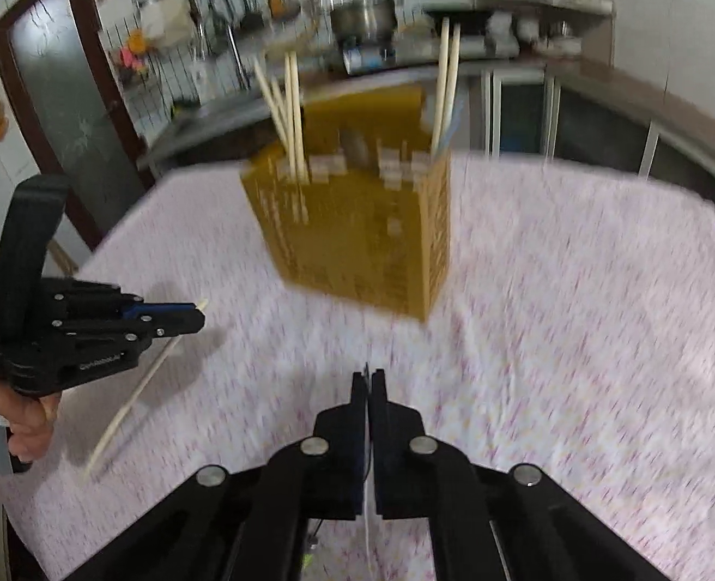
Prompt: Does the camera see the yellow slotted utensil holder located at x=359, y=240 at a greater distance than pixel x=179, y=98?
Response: no

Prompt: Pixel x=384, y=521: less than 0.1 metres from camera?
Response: no

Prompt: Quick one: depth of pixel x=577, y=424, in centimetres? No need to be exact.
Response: 19

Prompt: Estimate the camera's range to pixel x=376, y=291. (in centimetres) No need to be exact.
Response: 28

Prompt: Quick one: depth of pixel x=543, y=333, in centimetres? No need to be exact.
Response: 25

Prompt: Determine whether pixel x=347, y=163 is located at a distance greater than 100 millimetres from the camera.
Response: yes

